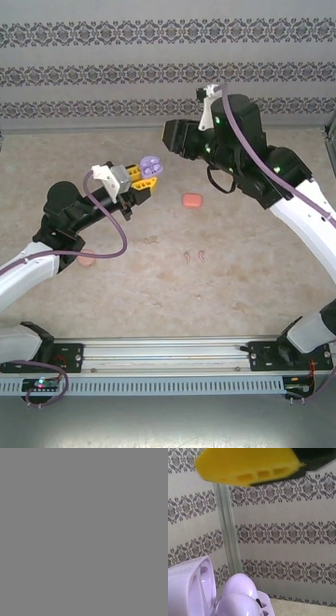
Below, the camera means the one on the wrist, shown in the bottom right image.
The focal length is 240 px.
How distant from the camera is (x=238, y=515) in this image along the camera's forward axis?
2.778 ft

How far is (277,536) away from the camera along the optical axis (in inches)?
31.30

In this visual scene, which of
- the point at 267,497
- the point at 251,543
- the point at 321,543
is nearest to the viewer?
the point at 321,543

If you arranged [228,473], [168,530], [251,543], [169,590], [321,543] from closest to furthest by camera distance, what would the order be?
[169,590], [228,473], [168,530], [321,543], [251,543]

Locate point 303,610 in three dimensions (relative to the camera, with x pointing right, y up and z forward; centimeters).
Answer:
(15.1, -23.1, 68.8)

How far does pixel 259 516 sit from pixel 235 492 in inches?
4.50

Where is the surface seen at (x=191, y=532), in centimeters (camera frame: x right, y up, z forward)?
(-18.7, -0.2, 73.7)

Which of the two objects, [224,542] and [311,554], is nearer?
[311,554]

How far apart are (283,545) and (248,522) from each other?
0.147 meters

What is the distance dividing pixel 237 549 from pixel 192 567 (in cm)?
81.7

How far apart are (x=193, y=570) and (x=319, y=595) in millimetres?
769

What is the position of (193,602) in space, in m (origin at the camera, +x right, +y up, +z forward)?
(-0.017, -0.020, 0.067)

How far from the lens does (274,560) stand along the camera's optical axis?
826mm

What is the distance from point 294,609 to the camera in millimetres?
701

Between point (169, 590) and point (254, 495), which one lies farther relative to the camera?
point (254, 495)

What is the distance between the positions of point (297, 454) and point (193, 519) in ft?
2.080

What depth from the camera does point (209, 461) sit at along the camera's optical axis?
0.153 metres

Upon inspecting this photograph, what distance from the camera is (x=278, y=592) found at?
2.792ft

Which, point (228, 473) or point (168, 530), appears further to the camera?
point (168, 530)

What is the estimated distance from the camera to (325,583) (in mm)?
755

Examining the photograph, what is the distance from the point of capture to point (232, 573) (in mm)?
900

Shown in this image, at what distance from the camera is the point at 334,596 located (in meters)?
0.750
